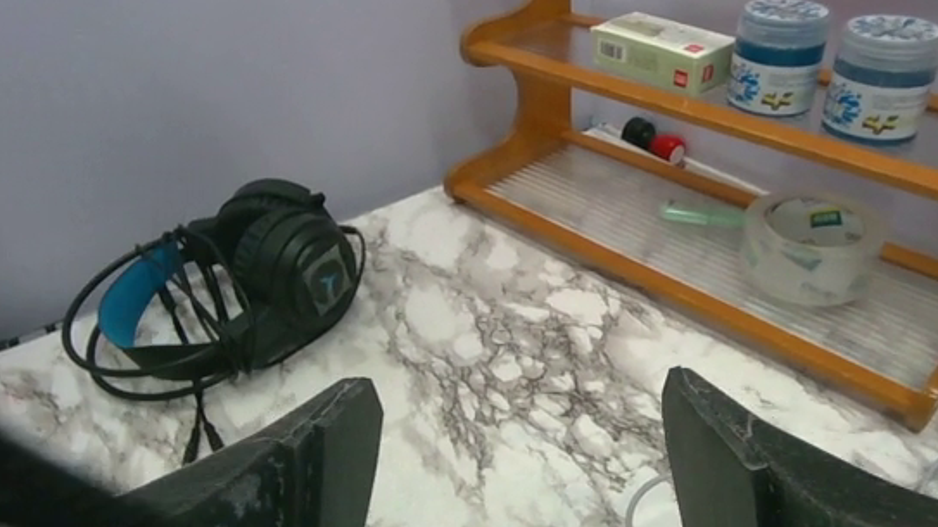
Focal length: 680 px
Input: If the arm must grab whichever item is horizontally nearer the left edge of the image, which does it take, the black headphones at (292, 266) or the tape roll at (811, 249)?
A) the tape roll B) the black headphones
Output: B
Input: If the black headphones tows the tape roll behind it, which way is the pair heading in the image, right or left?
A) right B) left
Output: B
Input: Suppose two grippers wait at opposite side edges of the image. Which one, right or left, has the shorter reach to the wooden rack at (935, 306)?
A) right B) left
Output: A
